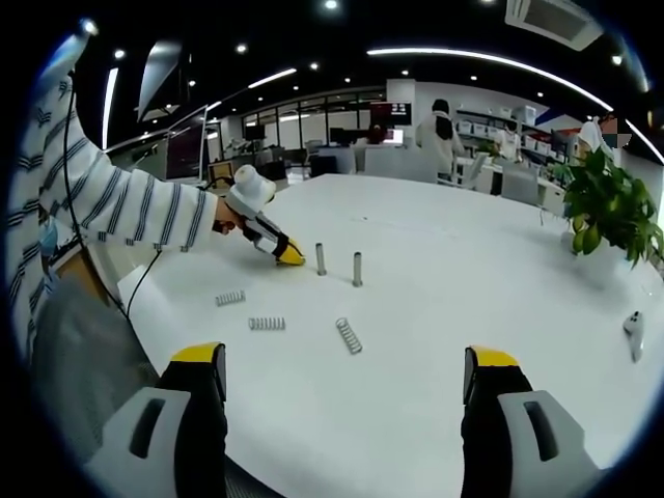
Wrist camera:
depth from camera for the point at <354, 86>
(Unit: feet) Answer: 15.8 ft.
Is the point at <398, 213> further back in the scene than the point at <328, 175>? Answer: No.
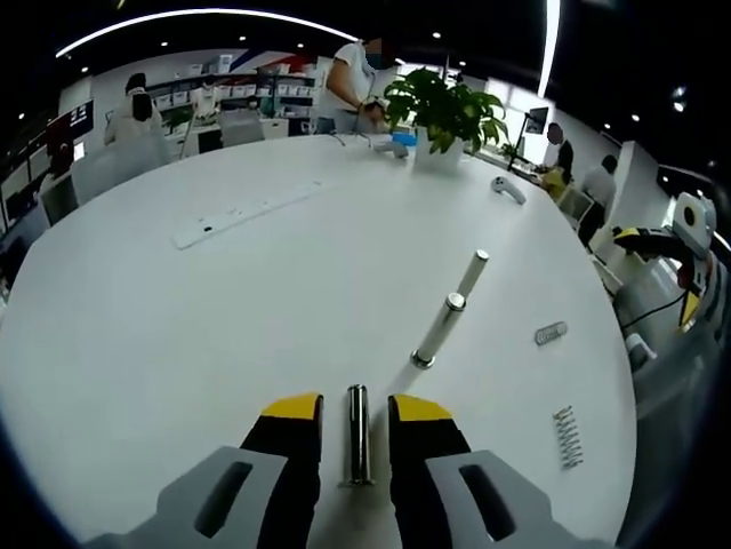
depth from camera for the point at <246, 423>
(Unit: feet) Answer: 0.4 ft.
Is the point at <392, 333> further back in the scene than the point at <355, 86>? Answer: No.
